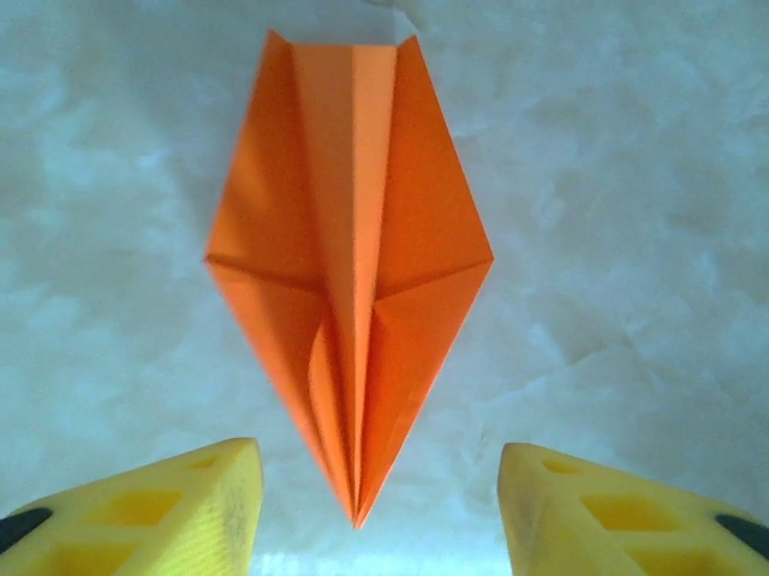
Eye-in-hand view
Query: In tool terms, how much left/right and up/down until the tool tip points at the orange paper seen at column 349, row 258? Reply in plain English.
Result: About 1.1 centimetres to the left and 0.9 centimetres up.
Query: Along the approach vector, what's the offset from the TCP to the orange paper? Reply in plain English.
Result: 8.5 centimetres in the pointing direction.
